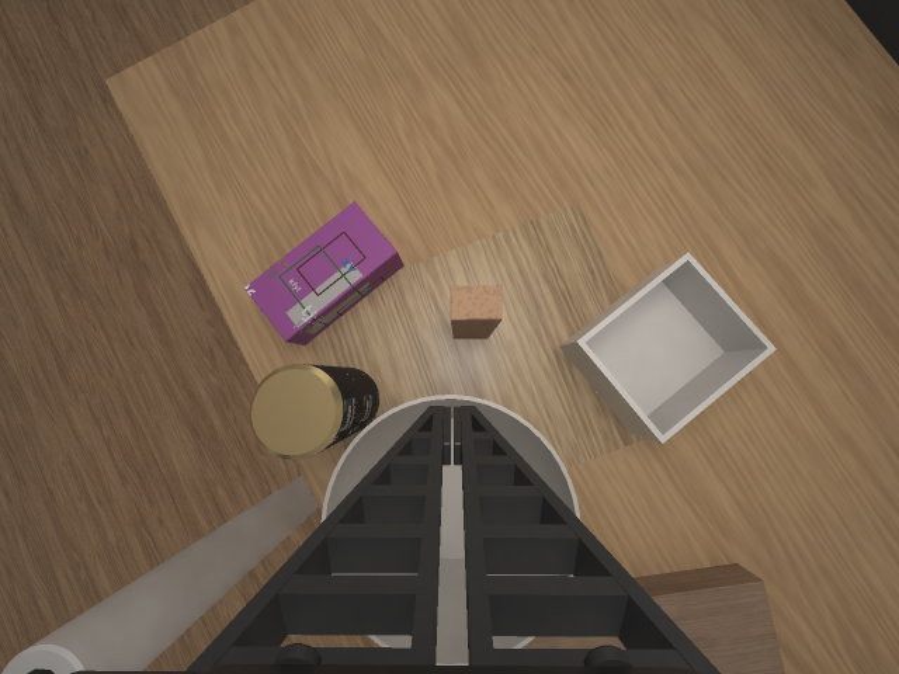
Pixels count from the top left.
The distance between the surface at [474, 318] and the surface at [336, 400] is 11 cm.
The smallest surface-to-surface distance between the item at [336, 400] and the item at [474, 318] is 9 cm.
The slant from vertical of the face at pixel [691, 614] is 90°.
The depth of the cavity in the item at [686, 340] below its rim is 5 cm.
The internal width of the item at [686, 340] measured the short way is 10 cm.
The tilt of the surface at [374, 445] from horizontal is 74°.
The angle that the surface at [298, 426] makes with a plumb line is 90°.
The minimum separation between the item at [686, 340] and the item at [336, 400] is 19 cm.
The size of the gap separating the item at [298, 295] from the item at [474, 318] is 8 cm.
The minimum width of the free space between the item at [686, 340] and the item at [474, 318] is 7 cm.
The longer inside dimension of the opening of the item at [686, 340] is 12 cm.
